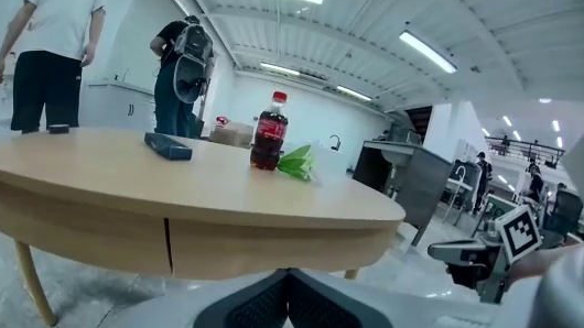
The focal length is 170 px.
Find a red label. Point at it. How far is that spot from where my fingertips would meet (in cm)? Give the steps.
Where the fingertips would meet: pixel (300, 265), depth ~ 11.0 cm
Red label: pixel (269, 129), depth ~ 31.1 cm
Ahead = object depth - fingertip depth = 31.1 - 11.0 = 20.1 cm
Right of the fingertips ~ -4.7 cm
Down from the fingertips ~ -16.8 cm
Straight-line distance = sqrt(ahead**2 + right**2 + down**2) = sqrt(20.1**2 + (-4.7)**2 + (-16.8)**2) = 26.6 cm
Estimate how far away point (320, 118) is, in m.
5.355
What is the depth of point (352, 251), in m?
0.250
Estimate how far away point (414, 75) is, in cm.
267.2
